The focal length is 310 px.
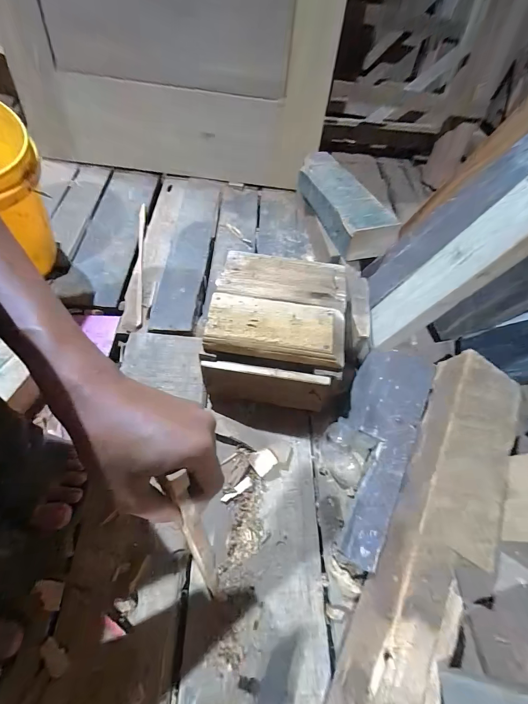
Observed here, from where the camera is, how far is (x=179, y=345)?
608mm

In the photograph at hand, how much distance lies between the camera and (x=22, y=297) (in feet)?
0.823

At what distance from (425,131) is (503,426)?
1000 millimetres

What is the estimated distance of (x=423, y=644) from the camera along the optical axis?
13.18 inches

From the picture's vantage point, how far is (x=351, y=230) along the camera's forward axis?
61.4cm

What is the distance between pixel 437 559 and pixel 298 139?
96.4cm

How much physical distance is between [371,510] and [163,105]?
1007mm

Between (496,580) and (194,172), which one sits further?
(194,172)

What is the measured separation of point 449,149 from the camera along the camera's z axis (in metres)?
0.876

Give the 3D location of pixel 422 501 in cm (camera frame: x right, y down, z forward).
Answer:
(20.0, 18.9, 39.1)

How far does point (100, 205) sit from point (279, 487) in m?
0.844

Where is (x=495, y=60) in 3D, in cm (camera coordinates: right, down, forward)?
(63.2, -79.4, 84.6)

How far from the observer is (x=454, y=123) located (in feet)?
2.794

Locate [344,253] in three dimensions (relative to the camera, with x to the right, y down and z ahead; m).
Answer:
(0.172, -0.211, 0.665)

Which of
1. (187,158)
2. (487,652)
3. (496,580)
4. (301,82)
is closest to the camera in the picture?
(487,652)

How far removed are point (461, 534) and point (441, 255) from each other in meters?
0.411

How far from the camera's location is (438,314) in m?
0.522

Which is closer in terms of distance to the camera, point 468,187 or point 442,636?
point 442,636

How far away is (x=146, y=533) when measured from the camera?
0.429 meters

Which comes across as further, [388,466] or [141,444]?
[388,466]

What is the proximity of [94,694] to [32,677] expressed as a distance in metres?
0.074

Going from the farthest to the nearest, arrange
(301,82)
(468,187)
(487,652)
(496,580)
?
(301,82) → (468,187) → (496,580) → (487,652)

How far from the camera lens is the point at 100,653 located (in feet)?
1.201
